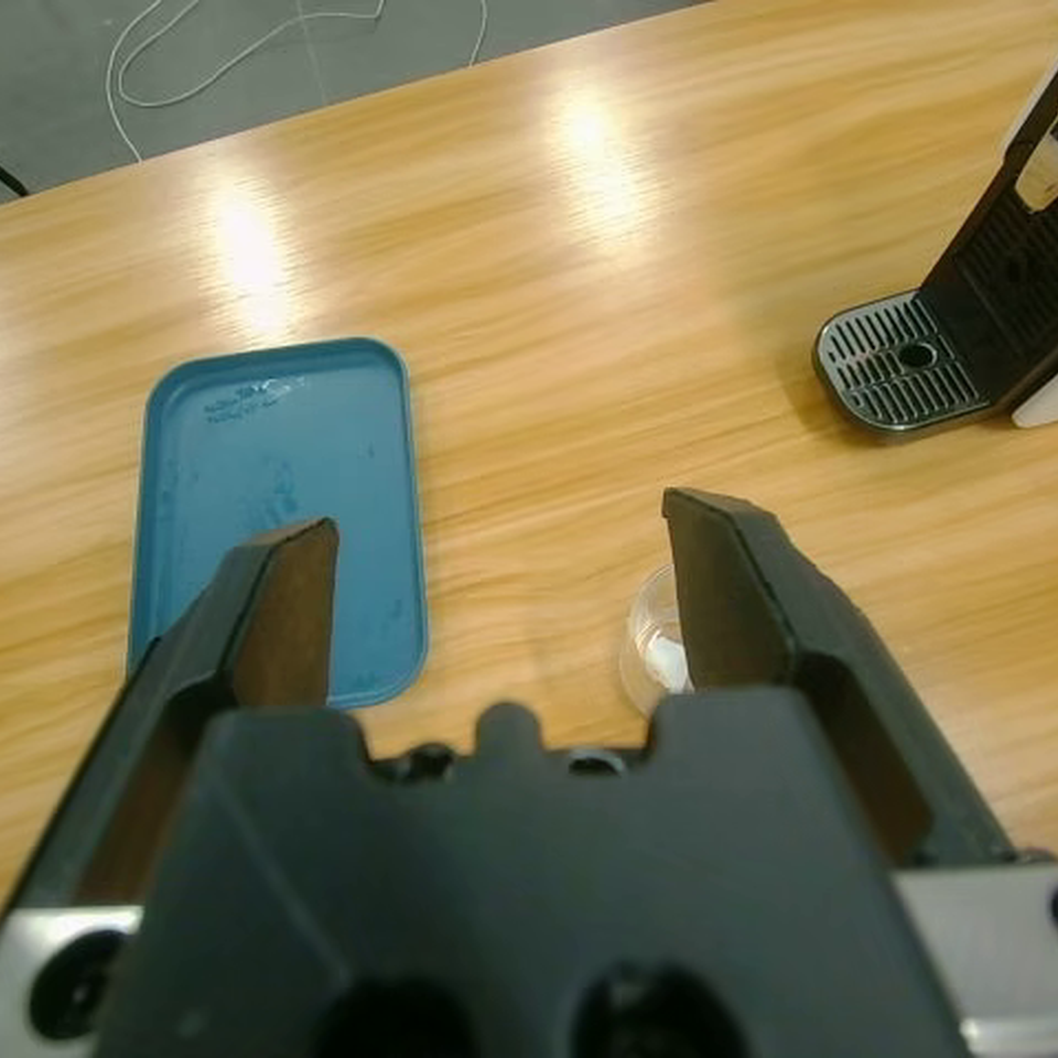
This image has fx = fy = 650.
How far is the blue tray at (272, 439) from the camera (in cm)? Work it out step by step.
Physical size ≈ 17.0 cm
Opposite edges: (139, 522), (417, 522)
Apparent size = 417 - 139 = 278 px
Distance = focal length * physical size / apparent size = 650 * 17.0 / 278 = 39.7 cm
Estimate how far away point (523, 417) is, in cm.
40.8
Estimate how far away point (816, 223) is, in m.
0.436
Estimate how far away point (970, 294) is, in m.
0.346
